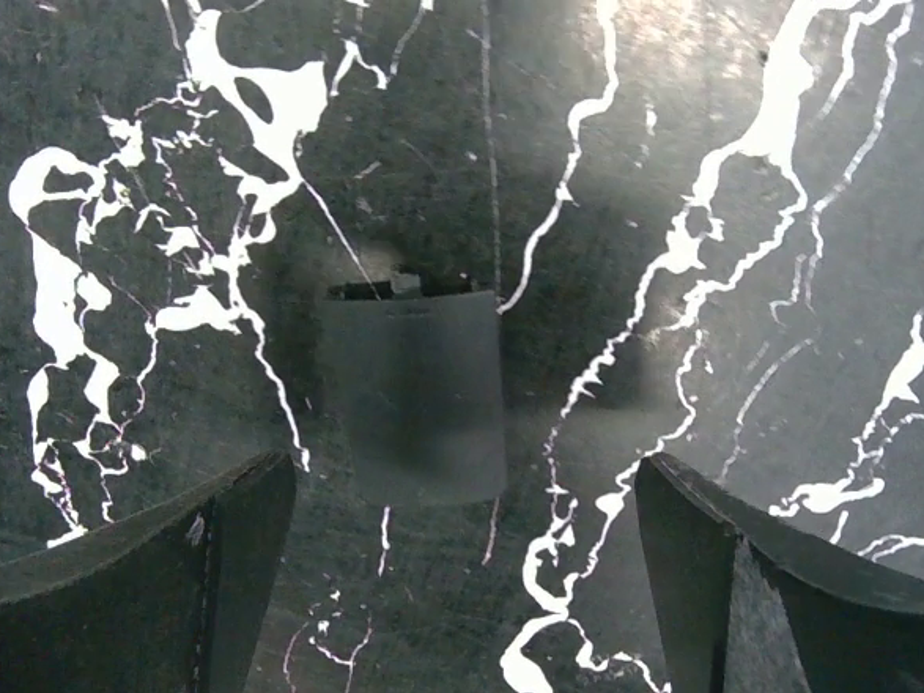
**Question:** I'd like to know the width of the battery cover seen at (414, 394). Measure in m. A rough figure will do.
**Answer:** approximately 0.04 m

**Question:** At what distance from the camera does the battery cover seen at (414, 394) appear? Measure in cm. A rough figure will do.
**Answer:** approximately 17 cm

